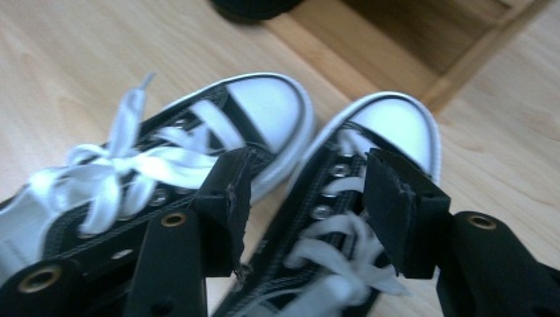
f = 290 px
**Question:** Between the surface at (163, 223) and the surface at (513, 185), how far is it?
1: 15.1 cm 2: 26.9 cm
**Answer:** 2

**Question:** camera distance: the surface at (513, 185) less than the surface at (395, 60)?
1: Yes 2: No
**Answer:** 1

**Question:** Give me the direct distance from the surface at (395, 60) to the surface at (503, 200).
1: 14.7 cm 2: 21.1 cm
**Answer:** 1

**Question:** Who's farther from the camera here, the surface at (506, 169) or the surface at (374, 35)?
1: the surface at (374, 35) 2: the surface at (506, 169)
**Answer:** 1

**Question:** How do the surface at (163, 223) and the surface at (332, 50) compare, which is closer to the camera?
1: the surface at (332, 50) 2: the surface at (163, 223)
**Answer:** 2

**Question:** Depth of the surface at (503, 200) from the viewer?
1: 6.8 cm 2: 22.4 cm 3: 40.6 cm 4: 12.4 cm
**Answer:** 2

